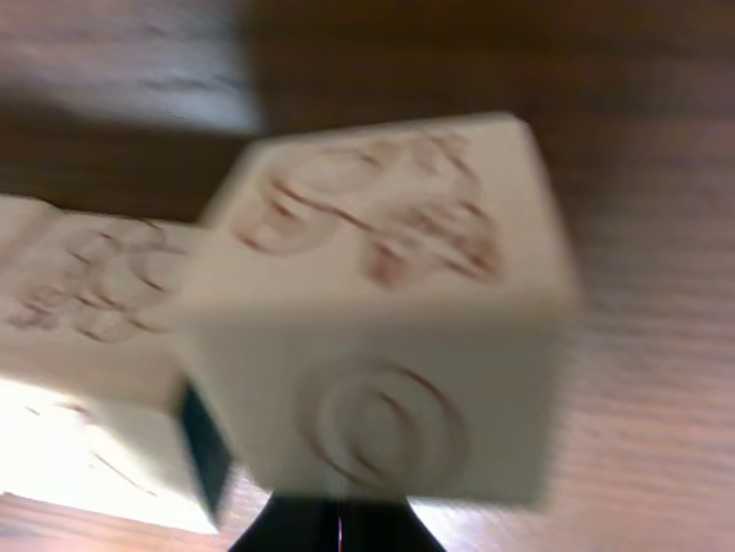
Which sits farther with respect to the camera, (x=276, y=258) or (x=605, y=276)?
(x=605, y=276)

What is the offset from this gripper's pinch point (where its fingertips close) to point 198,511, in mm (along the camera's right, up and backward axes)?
(-13, 6, 37)

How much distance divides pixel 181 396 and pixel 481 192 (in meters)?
0.04

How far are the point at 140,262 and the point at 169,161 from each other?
1.4 centimetres

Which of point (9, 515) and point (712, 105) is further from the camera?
point (9, 515)

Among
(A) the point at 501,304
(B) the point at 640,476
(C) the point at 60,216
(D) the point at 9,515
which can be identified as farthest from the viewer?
(D) the point at 9,515

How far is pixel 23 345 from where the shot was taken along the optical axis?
5.0 centimetres

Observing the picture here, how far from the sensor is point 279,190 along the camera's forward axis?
0.163 ft

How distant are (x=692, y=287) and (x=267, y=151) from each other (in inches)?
2.24

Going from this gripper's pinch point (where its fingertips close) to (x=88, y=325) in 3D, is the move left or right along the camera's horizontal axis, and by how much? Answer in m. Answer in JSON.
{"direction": "left", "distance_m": 0.023}

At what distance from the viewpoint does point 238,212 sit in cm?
4.8

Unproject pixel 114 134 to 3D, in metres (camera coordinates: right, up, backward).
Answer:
(-0.032, 0.018, -0.061)

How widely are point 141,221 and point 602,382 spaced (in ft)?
0.24

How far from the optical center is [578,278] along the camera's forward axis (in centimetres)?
6.8

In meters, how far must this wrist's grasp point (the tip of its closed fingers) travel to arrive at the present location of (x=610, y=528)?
0.06

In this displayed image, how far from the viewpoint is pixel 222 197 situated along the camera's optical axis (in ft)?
0.21

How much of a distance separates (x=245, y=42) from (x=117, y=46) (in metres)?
0.01

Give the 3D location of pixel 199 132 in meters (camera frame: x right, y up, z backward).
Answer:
(-0.021, 0.018, -0.060)

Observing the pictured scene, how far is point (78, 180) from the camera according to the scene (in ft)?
0.22

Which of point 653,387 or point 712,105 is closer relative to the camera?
point 712,105

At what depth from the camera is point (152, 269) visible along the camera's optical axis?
5.9 centimetres

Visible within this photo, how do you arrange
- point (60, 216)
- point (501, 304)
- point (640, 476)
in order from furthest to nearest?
point (640, 476), point (60, 216), point (501, 304)

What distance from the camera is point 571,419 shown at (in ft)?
0.29

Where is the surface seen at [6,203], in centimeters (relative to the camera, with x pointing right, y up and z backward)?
(-5.1, 1.0, -6.6)

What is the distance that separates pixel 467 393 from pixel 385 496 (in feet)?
0.06

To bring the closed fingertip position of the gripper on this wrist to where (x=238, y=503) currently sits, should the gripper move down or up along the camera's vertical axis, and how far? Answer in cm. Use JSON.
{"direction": "down", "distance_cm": 2.4}

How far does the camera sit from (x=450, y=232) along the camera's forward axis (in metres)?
0.04
